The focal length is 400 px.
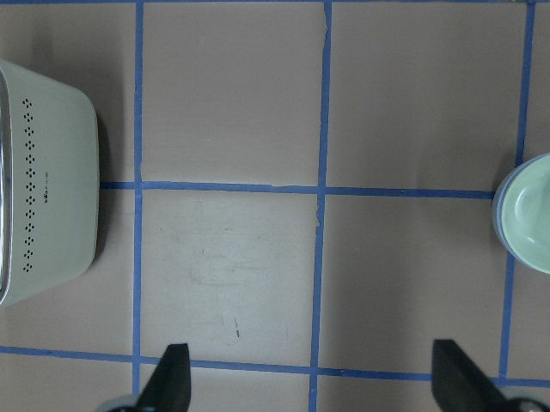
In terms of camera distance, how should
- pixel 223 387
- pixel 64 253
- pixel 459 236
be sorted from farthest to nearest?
pixel 223 387, pixel 459 236, pixel 64 253

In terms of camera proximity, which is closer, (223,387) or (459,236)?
(459,236)

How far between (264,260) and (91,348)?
0.27m

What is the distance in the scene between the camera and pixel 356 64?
1.614 ft

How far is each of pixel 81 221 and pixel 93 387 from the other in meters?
0.24

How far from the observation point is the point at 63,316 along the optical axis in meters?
0.54

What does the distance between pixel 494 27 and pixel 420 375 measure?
443 mm

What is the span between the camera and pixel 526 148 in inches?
19.15

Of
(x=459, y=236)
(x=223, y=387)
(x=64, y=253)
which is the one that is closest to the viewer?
(x=64, y=253)

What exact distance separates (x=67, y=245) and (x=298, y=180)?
0.924 ft

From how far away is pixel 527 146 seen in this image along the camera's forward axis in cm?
48.6

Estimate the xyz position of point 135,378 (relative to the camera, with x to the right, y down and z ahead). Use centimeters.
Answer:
(-19.3, 23.4, 54.2)

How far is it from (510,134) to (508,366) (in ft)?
0.96

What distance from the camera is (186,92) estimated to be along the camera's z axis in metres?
0.51

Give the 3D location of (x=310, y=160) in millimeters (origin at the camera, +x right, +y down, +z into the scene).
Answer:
(42, -60, 505)

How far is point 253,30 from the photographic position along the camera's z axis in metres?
0.50

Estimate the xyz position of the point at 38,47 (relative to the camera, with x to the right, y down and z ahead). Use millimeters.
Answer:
(-313, -210, 519)

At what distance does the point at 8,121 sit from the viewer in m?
0.36

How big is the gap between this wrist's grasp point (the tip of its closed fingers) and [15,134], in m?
0.35

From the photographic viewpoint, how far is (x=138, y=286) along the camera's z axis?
53.2cm

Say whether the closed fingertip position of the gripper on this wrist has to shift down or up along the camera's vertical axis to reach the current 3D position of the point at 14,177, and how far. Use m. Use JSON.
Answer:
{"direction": "up", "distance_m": 0.086}

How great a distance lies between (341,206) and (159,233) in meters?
0.24

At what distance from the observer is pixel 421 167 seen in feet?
1.63

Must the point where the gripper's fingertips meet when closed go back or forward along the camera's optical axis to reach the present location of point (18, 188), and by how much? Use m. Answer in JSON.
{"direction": "forward", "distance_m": 0.214}

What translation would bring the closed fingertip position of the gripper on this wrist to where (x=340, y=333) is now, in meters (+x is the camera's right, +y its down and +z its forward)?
(0.070, 0.106, 0.357)

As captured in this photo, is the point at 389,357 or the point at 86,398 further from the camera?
the point at 86,398

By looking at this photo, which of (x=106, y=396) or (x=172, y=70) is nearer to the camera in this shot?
(x=172, y=70)
